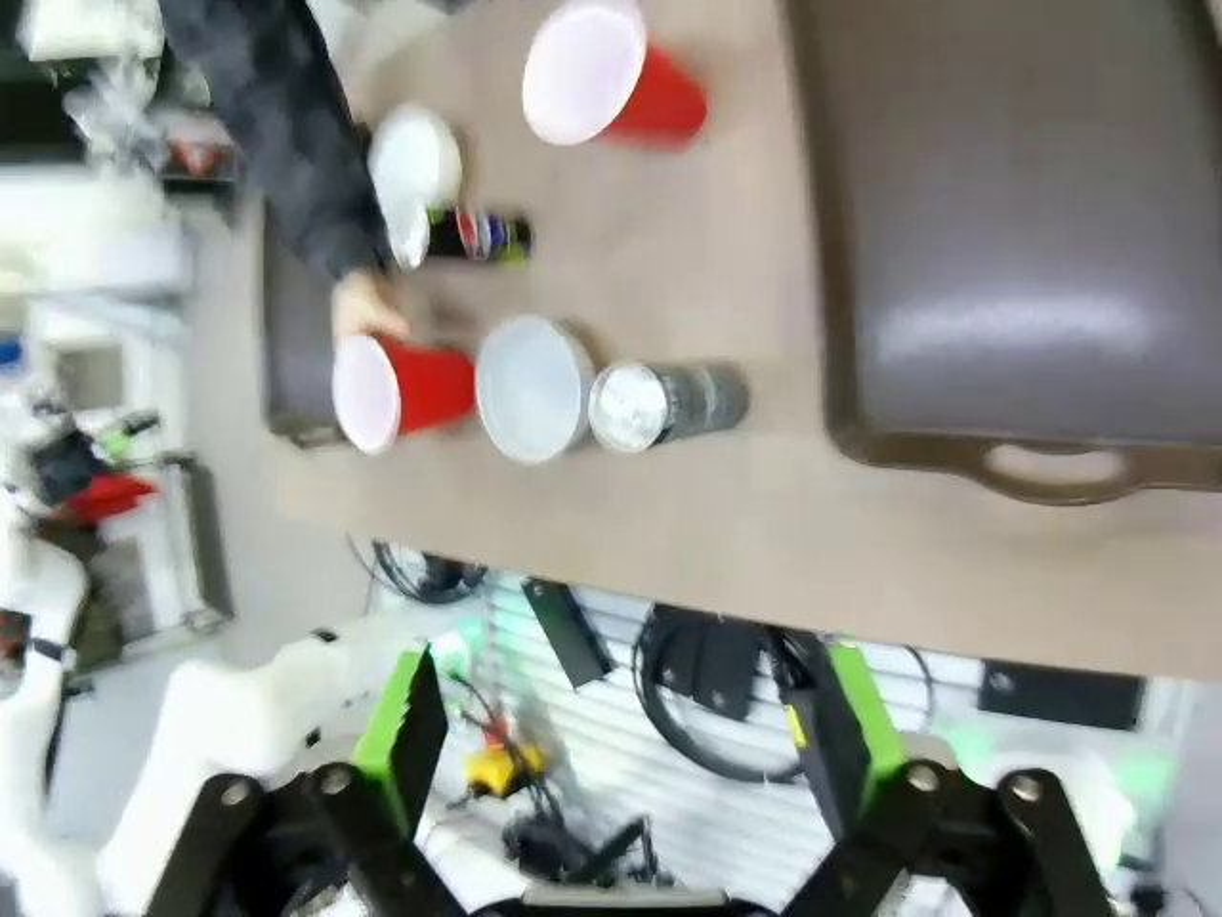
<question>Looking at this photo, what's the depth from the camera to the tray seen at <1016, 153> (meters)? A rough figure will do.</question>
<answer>Depth: 0.33 meters.</answer>
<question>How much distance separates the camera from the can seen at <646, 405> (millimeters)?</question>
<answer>Looks like 388 millimeters.</answer>
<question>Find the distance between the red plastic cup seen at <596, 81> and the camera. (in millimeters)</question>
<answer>Looks like 390 millimeters.</answer>
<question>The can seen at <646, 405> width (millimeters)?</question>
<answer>My estimate is 43 millimeters.</answer>
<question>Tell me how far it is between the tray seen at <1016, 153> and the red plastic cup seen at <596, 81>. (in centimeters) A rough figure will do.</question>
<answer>Roughly 26 centimeters.</answer>
